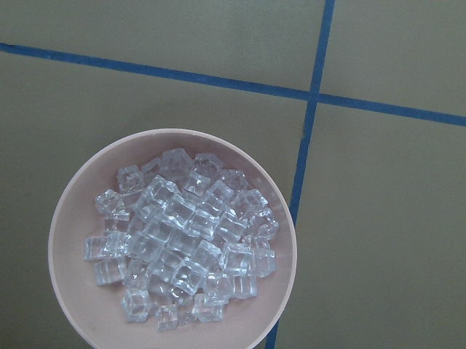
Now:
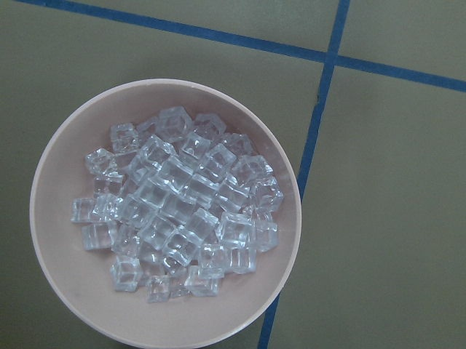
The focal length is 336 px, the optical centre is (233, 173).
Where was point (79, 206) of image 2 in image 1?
[90, 245]
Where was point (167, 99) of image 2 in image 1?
[169, 144]
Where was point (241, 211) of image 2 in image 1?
[241, 241]
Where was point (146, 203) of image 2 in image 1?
[154, 238]
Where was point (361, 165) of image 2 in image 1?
[347, 191]
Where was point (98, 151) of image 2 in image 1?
[107, 192]
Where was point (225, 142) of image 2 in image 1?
[223, 178]
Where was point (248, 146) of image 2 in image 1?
[244, 181]
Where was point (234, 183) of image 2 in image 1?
[233, 215]
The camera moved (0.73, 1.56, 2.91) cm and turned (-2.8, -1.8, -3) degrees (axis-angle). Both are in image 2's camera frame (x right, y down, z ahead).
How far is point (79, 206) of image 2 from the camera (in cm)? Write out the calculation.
In image 1: (90, 245)
Lens distortion: small
With the camera's turn undone = (90, 245) rotated by (2.8, 1.8, 3) degrees = (100, 220)
Parallax in x = 100 - 79 = 21 px
Pixels from centre = 100 - 233 = -133 px
Depth = (focal length * move right - pixels from centre * move ahead) / parallax = (336 * 0.73 - (-133) * 2.91) / 21 = (245.28 - (-387.03)) / 21 = 632.31 / 21 = 30.1 cm
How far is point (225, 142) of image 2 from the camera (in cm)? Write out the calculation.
In image 1: (223, 178)
Lens distortion: small
With the camera's turn undone = (223, 178) rotated by (2.8, 1.8, 3) degrees = (234, 161)
Parallax in y = 161 - 142 = 19 px
Pixels from centre = 161 - 173 = -12 px
Depth = (focal length * move down - pixels from centre * move ahead) / parallax = (336 * 1.56 - (-12) * 2.91) / 19 = (524.16 - (-34.92)) / 19 = 559.08 / 19 = 29.4 cm
